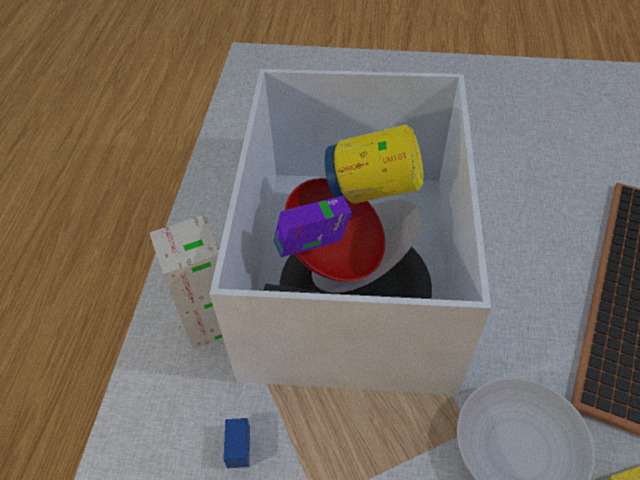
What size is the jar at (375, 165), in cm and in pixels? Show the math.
Real size ≈ 13.0 cm
Endpoints: (326, 177), (420, 155)
Size in the image = sqrt((420 - 326)^2 + (177 - 155)^2) = 97 px
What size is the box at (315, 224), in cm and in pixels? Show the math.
Real size ≈ 9.9 cm
Endpoints: (274, 236), (350, 215)
Size in the image = sqrt((350 - 274)^2 + (236 - 215)^2) = 79 px
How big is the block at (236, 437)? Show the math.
Real size ≈ 5.8 cm
Endpoints: (236, 418), (236, 467)
Size in the image = 467 - 418 = 49 px
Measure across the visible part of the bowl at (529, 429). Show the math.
Real size ≈ 15.8 cm
Endpoints: (457, 429), (587, 429)
Size in the image = 587 - 457 = 130 px
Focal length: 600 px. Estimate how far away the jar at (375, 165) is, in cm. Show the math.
Depth = focal length * real size / size in the image = 600 * 13.0 / 97 = 80.4 cm
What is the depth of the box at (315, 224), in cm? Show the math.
Depth = focal length * real size / size in the image = 600 * 9.9 / 79 = 75.2 cm
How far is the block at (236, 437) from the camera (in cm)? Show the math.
Depth = focal length * real size / size in the image = 600 * 5.8 / 49 = 71.0 cm
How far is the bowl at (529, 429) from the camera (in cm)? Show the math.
Depth = focal length * real size / size in the image = 600 * 15.8 / 130 = 72.9 cm
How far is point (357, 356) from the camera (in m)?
0.737
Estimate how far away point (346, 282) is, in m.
0.849
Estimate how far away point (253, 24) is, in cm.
269.0
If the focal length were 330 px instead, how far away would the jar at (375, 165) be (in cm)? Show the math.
Depth = focal length * real size / size in the image = 330 * 13.0 / 97 = 44.2 cm
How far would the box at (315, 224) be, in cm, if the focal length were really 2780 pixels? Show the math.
Depth = focal length * real size / size in the image = 2780 * 9.9 / 79 = 348.4 cm
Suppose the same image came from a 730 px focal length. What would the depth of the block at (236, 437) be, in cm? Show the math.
Depth = focal length * real size / size in the image = 730 * 5.8 / 49 = 86.4 cm
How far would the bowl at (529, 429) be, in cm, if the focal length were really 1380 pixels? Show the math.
Depth = focal length * real size / size in the image = 1380 * 15.8 / 130 = 167.7 cm
